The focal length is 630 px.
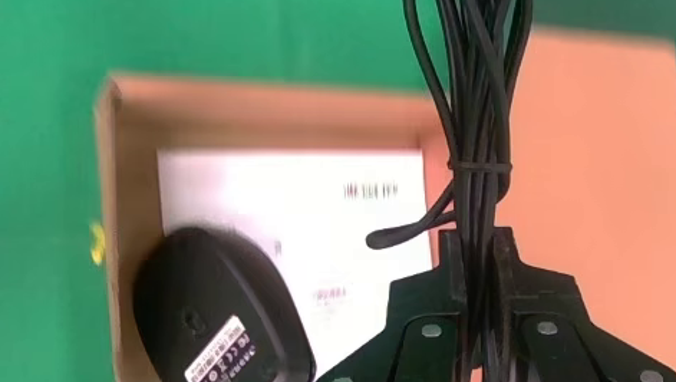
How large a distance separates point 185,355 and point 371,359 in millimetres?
176

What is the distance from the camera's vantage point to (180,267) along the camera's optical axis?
0.274 meters

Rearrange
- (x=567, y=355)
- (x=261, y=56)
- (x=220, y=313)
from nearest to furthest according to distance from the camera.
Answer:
1. (x=567, y=355)
2. (x=220, y=313)
3. (x=261, y=56)

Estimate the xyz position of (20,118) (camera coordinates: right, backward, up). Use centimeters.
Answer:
(-13.5, -29.7, 3.0)

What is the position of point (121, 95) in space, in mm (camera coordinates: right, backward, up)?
(-86, -274, 38)

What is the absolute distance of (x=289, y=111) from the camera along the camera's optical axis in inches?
12.55

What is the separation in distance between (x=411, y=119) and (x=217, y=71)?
105 millimetres

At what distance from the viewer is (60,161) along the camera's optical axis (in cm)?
30.1

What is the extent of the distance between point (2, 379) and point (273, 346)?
0.121 meters

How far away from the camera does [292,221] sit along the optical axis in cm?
34.0

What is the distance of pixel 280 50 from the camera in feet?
1.182

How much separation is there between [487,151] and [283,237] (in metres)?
0.214

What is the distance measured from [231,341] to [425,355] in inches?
6.23

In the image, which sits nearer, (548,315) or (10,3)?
(548,315)

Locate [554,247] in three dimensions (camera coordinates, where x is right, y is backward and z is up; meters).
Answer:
(0.134, -0.371, -0.035)

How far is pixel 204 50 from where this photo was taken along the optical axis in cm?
34.0

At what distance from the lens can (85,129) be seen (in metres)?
0.308

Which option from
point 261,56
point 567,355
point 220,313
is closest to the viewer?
point 567,355

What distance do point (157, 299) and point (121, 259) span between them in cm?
2.4

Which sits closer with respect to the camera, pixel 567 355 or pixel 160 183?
pixel 567 355

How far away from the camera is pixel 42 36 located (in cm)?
30.8

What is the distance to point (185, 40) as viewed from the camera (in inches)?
13.28

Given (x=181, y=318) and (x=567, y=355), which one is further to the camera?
(x=181, y=318)
